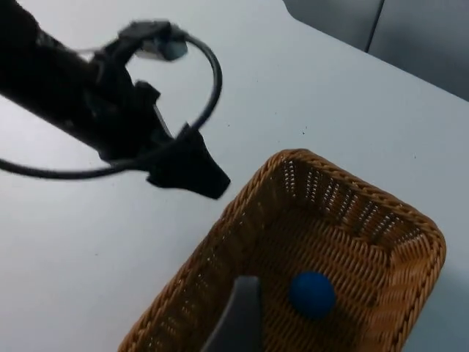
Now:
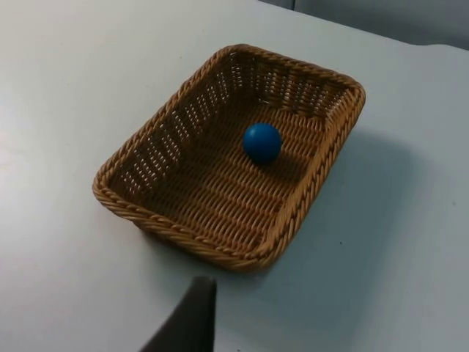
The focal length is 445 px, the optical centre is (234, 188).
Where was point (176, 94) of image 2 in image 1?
[216, 227]
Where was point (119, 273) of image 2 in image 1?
out of view
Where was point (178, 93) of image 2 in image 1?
[219, 224]
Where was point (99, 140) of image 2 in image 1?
[129, 253]
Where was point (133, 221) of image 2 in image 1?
out of view
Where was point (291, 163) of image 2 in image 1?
[344, 316]
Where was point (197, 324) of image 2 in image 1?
on the gripper
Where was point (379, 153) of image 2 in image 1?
[452, 304]
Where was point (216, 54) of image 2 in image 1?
[268, 163]
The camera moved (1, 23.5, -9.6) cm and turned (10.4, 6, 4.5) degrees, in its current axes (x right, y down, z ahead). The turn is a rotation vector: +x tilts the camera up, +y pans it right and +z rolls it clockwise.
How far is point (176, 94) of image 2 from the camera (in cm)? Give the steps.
Match in image 1: (216, 227)
Lens distortion: small
Corrected for the turn = (216, 227) rotated by (-10.4, -6, -4.5) degrees = (174, 315)
Disparity in y = 315 - 94 = 221 px
Pixels from centre = 315 - 188 = 127 px
Depth = (focal length × move down - pixels from centre × move ahead) / disparity = (445 × 23.5 - 127 × (-9.6)) / 221 = (10457.5 - (-1219.2)) / 221 = 11676.7 / 221 = 52.8 cm
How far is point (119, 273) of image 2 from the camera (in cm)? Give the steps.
Match in image 1: out of view, so can't triangulate
Depth ≈ 44.2 cm
